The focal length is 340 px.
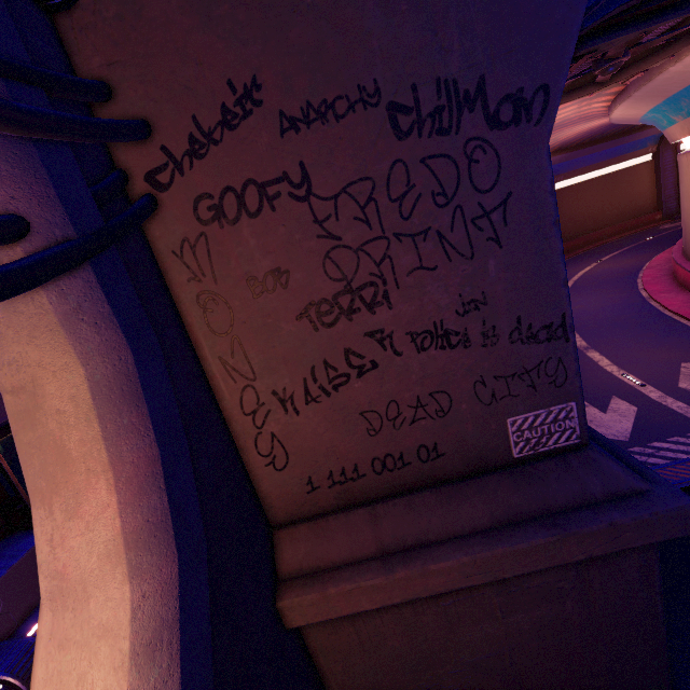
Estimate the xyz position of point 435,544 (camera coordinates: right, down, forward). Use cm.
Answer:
(117, 260, 449)

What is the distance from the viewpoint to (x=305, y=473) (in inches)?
187

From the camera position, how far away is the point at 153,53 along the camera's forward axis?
351cm

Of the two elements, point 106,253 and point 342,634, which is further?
point 342,634

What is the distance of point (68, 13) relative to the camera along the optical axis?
11.2ft

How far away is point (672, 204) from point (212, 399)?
6112 centimetres

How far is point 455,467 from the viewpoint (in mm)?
4730

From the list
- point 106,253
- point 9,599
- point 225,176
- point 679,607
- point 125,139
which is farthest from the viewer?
point 679,607

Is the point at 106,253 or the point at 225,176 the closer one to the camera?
the point at 106,253

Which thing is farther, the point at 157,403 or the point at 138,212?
the point at 138,212

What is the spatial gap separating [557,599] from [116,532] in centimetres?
557

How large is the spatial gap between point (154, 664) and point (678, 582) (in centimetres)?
956

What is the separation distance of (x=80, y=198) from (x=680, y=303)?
86.0ft

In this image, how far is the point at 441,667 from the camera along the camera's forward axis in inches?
201

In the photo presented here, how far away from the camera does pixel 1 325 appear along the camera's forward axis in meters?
2.50

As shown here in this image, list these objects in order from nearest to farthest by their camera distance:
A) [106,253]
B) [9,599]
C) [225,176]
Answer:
[106,253], [225,176], [9,599]

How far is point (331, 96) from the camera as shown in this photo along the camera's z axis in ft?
11.8

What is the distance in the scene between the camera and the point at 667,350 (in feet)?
49.5

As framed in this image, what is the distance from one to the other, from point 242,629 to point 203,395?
8.22 feet

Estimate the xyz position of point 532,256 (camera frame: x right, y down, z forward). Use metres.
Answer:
(2.18, -1.04, 4.02)

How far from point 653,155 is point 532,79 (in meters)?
57.3

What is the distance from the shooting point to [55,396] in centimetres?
260

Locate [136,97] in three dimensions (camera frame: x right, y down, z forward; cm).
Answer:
(-218, -259, 361)
